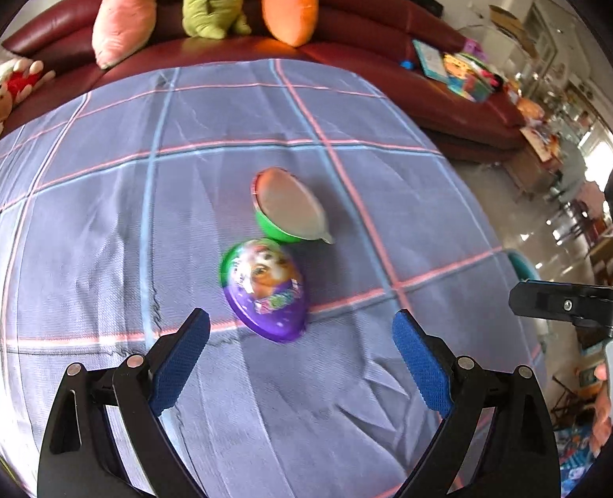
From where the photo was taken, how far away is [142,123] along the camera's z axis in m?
0.199

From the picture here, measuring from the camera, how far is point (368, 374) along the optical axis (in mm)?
137

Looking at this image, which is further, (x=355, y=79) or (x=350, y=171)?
(x=355, y=79)

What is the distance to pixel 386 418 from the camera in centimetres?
12.3

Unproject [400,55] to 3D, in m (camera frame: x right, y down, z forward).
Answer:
(0.551, -1.102, 0.970)

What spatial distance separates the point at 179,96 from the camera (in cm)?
23.6

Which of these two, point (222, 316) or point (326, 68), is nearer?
point (222, 316)

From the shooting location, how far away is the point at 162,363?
0.209 feet

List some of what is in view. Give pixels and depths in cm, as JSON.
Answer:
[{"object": "table", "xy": [109, 196], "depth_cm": 15.0}]

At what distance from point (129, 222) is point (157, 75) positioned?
0.986 ft

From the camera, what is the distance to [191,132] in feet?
0.672

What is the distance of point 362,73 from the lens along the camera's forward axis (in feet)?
2.084

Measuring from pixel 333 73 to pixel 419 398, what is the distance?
49.3 cm

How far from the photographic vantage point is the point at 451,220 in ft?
0.756

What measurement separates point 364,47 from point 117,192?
1313mm

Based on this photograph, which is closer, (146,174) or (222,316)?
(222,316)

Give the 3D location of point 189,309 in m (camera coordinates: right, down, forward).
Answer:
(-0.070, 0.037, 0.131)

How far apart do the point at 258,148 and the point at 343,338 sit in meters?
0.179
